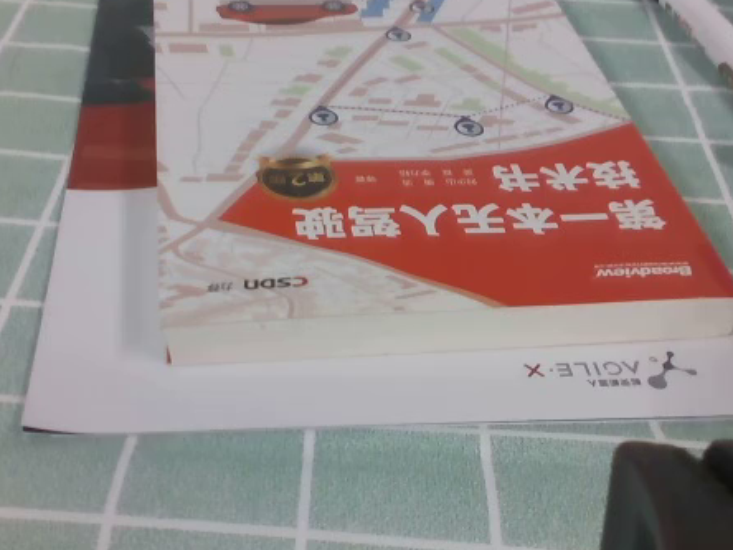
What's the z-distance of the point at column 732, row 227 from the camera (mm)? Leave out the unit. 368
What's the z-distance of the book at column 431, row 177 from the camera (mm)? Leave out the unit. 365
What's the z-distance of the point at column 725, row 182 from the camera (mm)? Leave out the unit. 390
